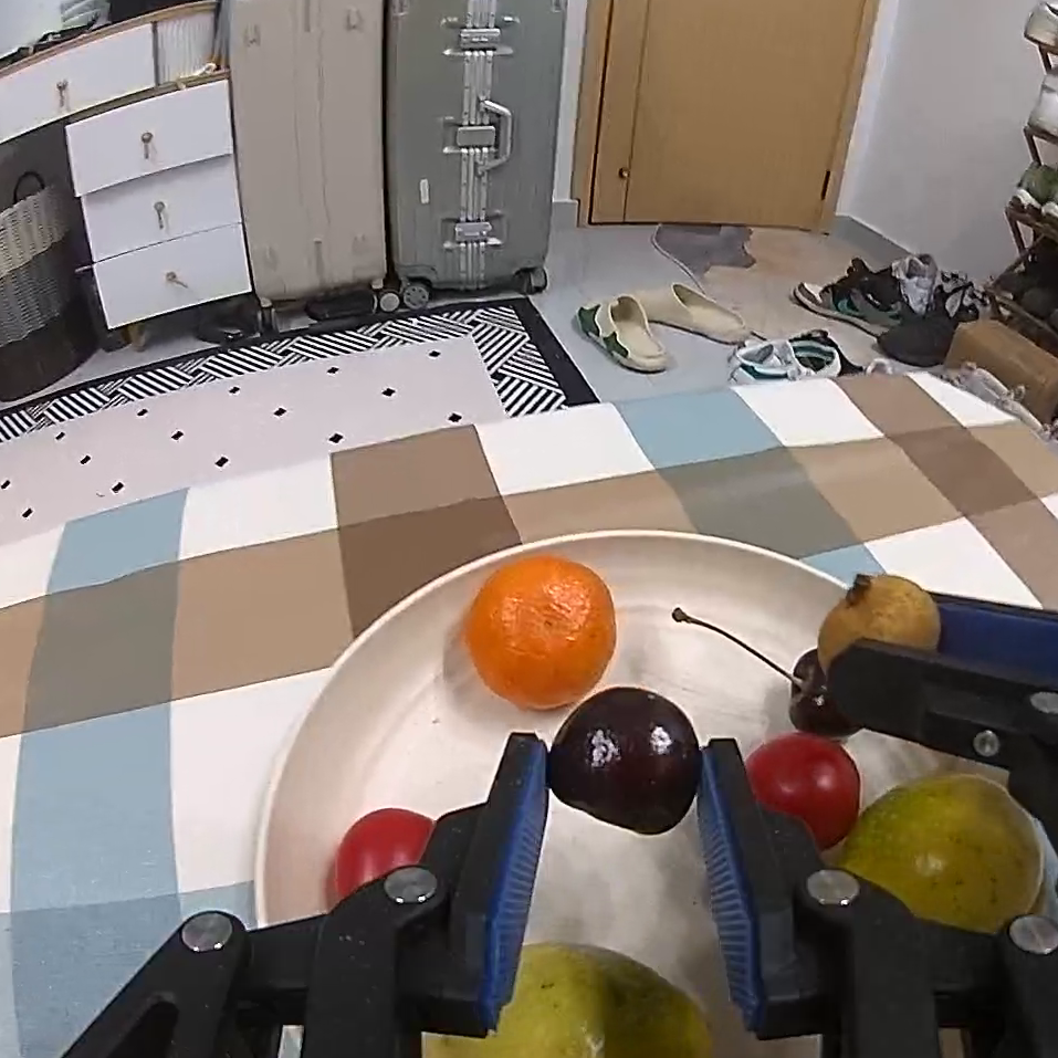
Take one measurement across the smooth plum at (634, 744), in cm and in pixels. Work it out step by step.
Physical size ≈ 2.5 cm
Edges: (601, 820), (657, 694)
Apparent size = √((657 - 601)² + (820 - 694)²) = 138 px
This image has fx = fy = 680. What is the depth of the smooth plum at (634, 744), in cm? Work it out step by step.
Distance from the camera = focal length × physical size / apparent size = 680 × 2.5 / 138 = 12.3 cm
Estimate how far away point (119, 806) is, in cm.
15.3
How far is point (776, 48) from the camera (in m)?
1.53
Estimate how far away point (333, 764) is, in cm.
15.8
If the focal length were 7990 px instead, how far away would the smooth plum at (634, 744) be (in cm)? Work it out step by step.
Distance from the camera = focal length × physical size / apparent size = 7990 × 2.5 / 138 = 144.7 cm
